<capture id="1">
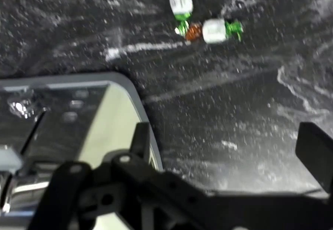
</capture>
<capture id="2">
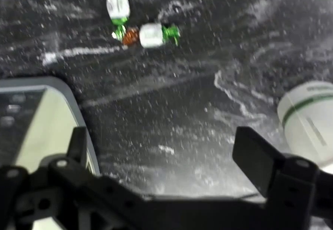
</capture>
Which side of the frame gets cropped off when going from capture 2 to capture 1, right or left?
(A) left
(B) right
B
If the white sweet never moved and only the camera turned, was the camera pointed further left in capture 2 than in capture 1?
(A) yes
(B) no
B
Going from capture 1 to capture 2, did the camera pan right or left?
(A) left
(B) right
B
